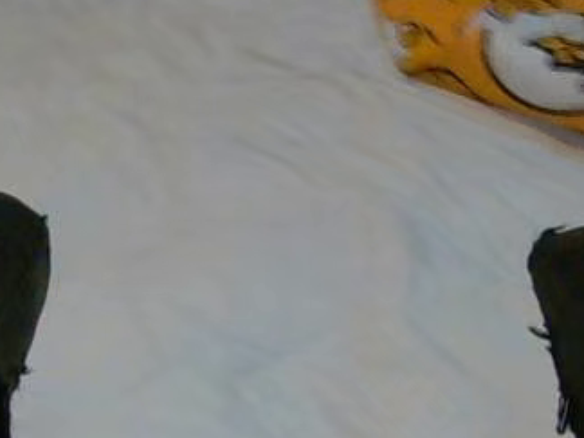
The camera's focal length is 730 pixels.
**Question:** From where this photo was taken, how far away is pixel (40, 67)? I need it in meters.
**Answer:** 0.793 m, roughly.

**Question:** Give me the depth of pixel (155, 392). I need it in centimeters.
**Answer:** The camera is 39.2 cm from pixel (155, 392).

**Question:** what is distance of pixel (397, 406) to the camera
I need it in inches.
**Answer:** The camera is 15.1 in from pixel (397, 406).

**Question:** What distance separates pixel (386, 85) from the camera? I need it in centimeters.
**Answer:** Estimated at 73.7 cm.

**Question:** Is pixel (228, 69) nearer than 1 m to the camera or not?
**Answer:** Yes

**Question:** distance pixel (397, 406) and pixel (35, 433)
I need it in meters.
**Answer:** Roughly 0.184 m.

